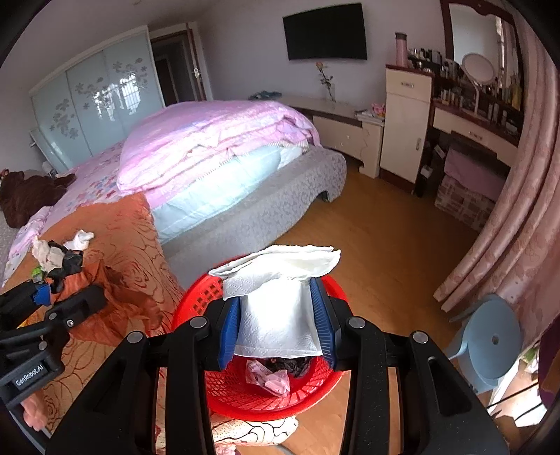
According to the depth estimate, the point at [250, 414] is 5.6 inches from the camera.
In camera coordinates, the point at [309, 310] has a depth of 3.9 inches.
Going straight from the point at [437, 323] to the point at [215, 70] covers 171.9 inches.
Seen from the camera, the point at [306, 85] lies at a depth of 71.5 inches.
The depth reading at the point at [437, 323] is 23.7 inches.
